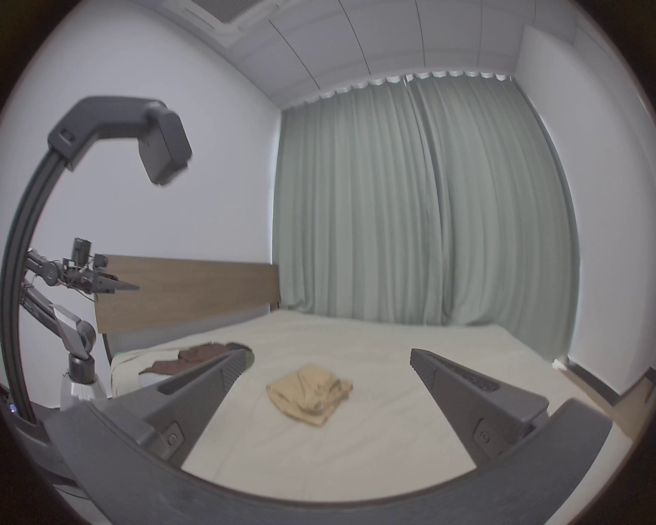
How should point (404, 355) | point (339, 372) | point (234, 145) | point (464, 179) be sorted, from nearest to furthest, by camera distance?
1. point (339, 372)
2. point (404, 355)
3. point (464, 179)
4. point (234, 145)

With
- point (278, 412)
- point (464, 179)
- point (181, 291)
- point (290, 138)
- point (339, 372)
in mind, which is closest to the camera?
point (278, 412)

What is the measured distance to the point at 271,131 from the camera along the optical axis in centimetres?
175.6

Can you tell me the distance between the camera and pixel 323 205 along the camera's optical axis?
63.19 inches

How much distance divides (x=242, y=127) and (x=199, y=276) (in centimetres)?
146.3

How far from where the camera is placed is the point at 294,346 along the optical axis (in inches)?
36.64

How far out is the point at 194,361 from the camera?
0.570 meters

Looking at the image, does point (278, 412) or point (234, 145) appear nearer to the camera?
point (278, 412)

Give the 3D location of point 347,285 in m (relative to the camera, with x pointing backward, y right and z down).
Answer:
(-1.521, 0.179, 0.190)

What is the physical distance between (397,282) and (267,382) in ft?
3.739

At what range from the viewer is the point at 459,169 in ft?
3.570

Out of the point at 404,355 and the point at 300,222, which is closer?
the point at 404,355

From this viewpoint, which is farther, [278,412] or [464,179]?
[464,179]

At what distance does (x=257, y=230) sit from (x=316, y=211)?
0.599 m

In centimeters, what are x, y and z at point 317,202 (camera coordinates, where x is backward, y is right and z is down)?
(-159.9, -8.7, -56.6)

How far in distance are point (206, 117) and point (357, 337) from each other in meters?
2.060

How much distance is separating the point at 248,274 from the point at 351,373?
3.806ft

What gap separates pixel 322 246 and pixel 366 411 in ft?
4.381

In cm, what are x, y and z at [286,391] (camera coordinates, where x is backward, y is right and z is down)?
(-50.0, -13.4, 42.1)

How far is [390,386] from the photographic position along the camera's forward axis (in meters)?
0.558

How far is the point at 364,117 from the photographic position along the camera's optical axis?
1.441m

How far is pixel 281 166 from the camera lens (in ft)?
5.867

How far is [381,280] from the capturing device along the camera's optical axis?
1397 mm
